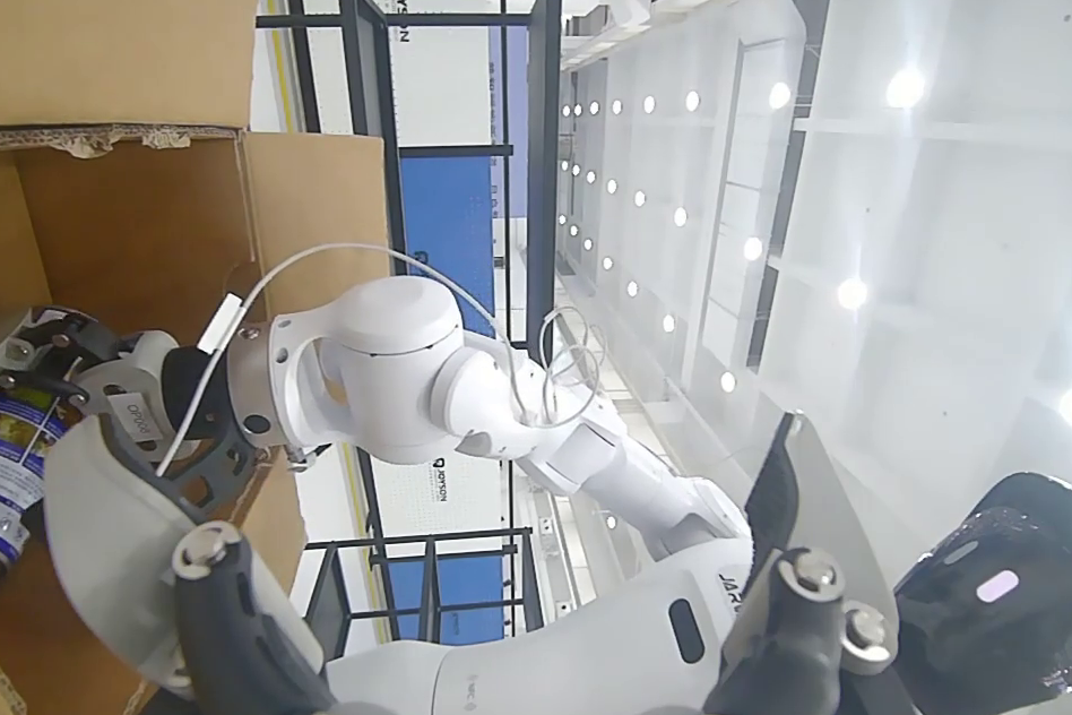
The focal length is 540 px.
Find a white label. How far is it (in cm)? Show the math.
Position in the image: (150, 433)
Endpoints: (123, 393), (148, 441)
Size in the image = sqrt((148 - 123)^2 + (441 - 393)^2) = 54 px
Physical size: about 3.1 cm
Depth = focal length * physical size / size in the image = 540 * 3.1 / 54 = 31.0 cm
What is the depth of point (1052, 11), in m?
2.92
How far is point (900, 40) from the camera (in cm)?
376.3
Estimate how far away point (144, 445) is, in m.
0.32
